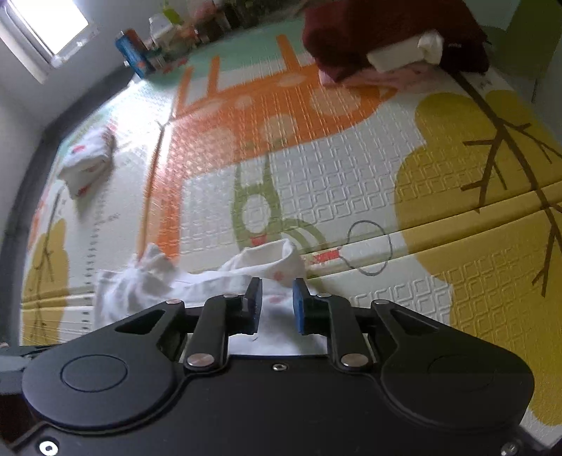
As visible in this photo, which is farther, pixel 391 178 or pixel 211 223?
pixel 211 223

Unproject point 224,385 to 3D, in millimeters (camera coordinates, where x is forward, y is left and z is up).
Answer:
(47, 12, -34)

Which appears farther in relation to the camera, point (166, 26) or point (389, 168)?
point (166, 26)

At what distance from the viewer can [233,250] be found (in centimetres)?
26.2

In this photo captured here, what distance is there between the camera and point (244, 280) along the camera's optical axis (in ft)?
0.592

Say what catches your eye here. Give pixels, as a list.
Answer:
- bright window (46, 31)

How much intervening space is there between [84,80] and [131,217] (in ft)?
4.920

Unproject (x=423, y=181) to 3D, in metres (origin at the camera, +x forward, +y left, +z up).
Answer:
(0.234, -0.145, 0.041)

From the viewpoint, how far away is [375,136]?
27.2 centimetres

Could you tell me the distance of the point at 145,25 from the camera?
0.917m

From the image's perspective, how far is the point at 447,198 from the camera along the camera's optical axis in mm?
219

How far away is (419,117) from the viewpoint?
0.266 metres

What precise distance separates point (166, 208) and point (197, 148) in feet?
0.315

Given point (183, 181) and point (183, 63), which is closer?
point (183, 181)

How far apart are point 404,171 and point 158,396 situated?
0.884ft

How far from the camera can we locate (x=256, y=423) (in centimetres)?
3.7

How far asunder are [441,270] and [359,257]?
0.077 meters

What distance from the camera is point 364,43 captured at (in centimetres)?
26.3
